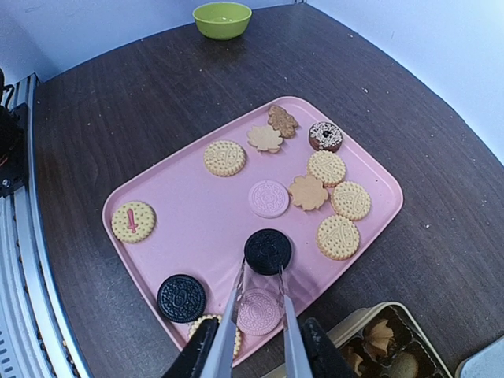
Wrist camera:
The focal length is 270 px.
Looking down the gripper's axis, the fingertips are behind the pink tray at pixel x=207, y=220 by 17 cm.
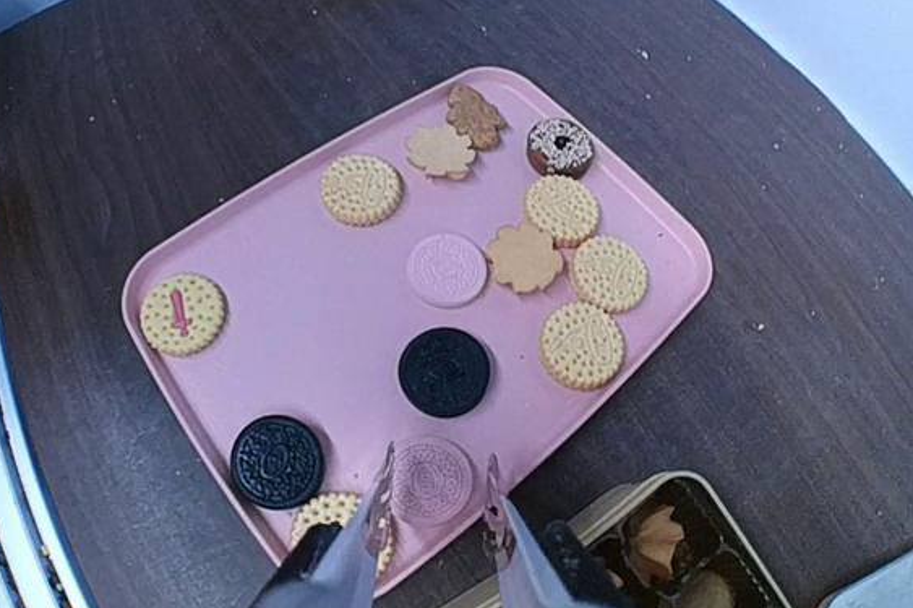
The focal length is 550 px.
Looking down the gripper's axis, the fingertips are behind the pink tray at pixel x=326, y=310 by 19 cm.
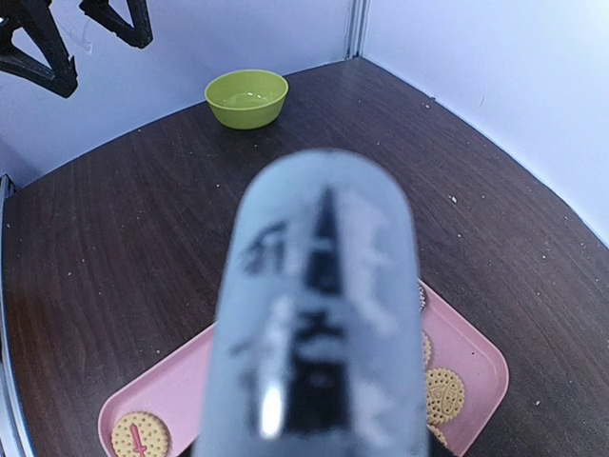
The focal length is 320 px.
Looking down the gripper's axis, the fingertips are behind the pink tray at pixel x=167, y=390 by 9 cm.
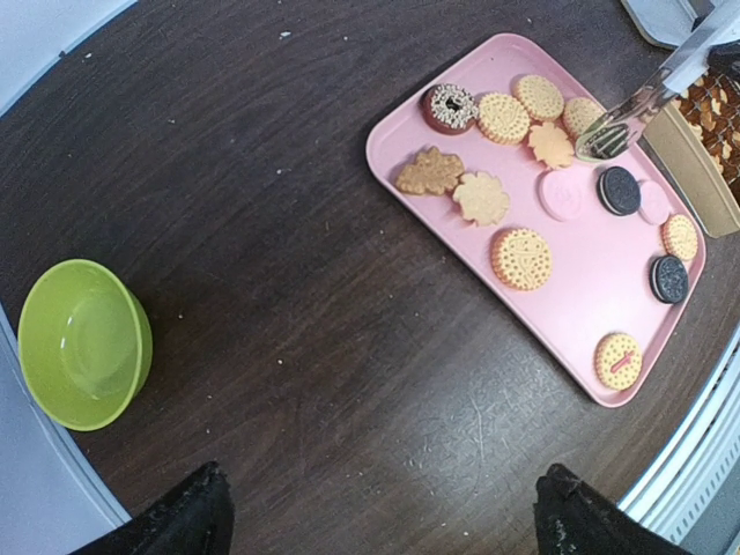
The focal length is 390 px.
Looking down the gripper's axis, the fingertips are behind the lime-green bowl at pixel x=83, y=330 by 14 cm.
